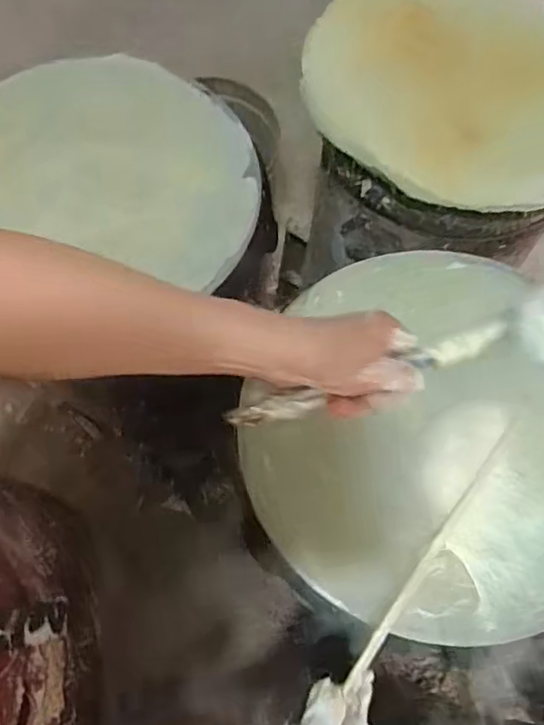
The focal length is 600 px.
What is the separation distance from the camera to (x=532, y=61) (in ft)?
2.75

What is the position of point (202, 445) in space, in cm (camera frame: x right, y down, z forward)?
(-11.4, 14.1, 96.6)

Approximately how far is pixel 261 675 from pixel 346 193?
3.305 feet

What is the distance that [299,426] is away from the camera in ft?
1.93

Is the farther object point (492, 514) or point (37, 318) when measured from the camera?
point (492, 514)

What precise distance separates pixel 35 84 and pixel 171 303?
530mm

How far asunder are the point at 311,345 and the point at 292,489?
21.1 cm

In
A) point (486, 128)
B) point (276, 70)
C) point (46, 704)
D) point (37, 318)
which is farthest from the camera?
point (276, 70)

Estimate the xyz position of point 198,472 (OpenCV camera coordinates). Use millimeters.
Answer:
(-171, 263, 1362)

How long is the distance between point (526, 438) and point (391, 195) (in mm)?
365

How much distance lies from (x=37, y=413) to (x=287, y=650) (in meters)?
0.80

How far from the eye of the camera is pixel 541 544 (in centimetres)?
53.6

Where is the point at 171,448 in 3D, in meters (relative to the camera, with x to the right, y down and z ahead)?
(-0.167, 0.146, 0.974)

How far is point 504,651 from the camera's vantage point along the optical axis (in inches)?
35.42

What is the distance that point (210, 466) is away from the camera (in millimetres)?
1373

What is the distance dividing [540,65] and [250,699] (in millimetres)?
1249

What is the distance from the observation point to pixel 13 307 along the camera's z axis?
33.7 centimetres

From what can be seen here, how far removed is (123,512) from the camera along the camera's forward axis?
1361 mm

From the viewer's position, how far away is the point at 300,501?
56.0 cm

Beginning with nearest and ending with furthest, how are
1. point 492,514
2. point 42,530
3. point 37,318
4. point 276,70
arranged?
1. point 37,318
2. point 492,514
3. point 42,530
4. point 276,70

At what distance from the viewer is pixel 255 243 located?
725 millimetres

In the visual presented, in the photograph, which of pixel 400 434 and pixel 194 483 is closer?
pixel 400 434

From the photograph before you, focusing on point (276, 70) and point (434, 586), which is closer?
point (434, 586)
